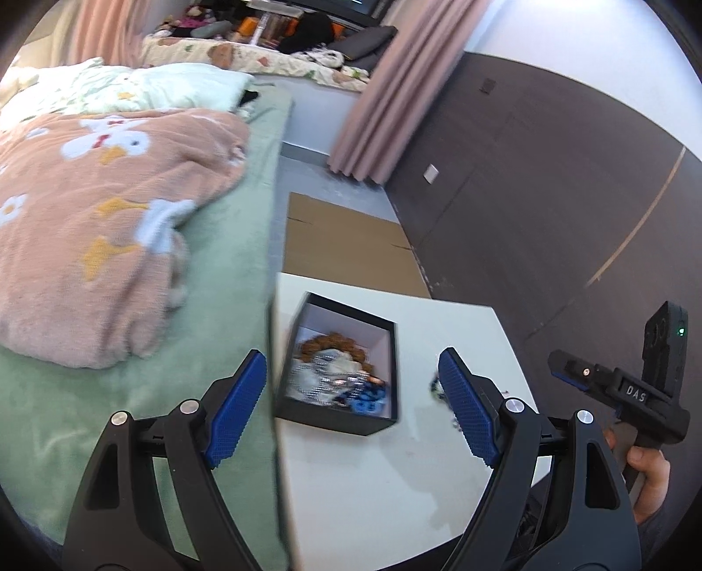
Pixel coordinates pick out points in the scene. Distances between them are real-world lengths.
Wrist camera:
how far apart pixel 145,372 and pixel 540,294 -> 39.1 in.
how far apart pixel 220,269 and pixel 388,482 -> 12.6 in.
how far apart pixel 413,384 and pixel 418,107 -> 63.9 in.
